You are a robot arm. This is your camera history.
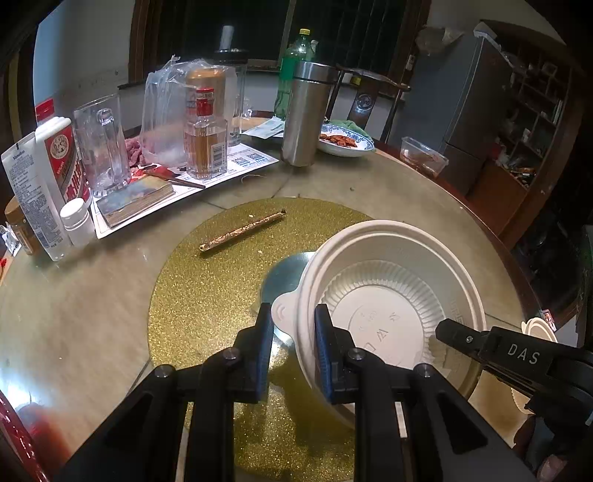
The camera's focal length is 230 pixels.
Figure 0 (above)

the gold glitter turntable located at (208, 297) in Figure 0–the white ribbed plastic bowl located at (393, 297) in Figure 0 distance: 16.1 centimetres
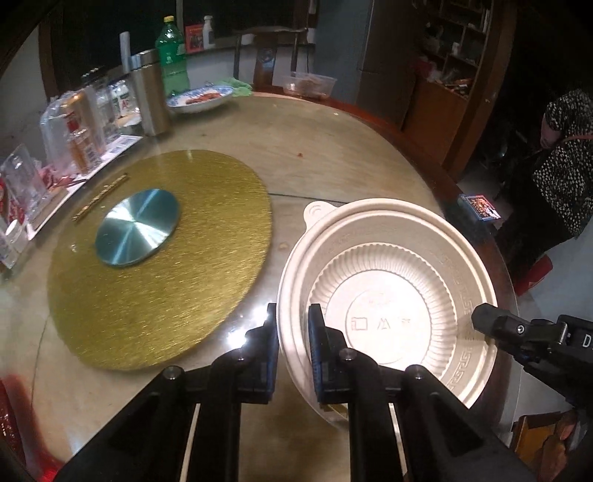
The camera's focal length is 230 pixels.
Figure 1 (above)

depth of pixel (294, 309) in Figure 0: 11.2 centimetres
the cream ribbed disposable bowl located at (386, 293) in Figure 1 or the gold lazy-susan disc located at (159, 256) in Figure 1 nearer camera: the cream ribbed disposable bowl
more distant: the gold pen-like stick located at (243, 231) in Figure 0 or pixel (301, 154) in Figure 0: pixel (301, 154) in Figure 0
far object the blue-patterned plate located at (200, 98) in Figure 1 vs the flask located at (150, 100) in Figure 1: the blue-patterned plate
